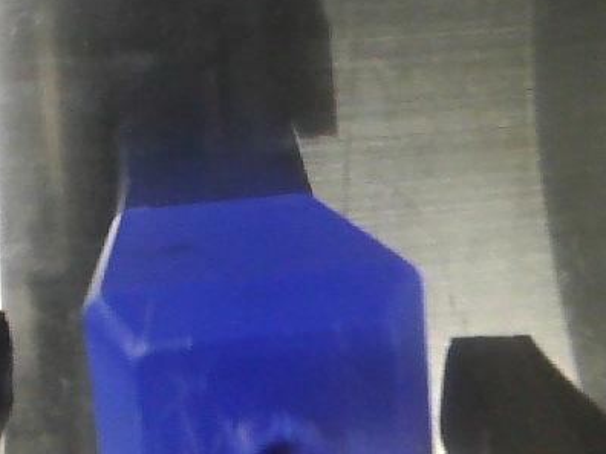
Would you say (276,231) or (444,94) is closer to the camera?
(276,231)

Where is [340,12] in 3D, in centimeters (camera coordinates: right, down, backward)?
(0.8, -4.4, -15.5)

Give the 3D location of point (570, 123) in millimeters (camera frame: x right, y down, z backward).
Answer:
(56, -22, -169)

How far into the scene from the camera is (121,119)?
0.496 ft

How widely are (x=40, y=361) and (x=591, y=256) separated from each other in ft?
0.402

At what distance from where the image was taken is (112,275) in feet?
0.349

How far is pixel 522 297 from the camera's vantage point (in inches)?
6.92

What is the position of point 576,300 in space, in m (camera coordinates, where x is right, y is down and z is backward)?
(0.061, 0.016, -0.179)

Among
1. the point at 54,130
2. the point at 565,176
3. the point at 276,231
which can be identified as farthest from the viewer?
the point at 565,176

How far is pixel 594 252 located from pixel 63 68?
0.398 ft

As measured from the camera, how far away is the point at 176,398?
0.087 meters

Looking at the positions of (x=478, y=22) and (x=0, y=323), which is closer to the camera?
(x=0, y=323)

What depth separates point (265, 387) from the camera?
89 millimetres

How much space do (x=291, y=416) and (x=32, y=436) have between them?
0.306 ft

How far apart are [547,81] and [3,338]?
0.121 metres

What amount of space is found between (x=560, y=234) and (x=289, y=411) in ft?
0.341

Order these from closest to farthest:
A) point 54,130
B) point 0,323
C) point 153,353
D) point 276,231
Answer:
point 153,353
point 0,323
point 276,231
point 54,130

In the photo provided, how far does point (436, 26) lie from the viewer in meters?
0.160

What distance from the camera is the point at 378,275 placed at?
101 mm

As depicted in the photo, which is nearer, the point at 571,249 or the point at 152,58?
the point at 152,58

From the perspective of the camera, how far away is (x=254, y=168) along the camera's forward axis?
156 millimetres

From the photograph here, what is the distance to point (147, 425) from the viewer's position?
0.088m
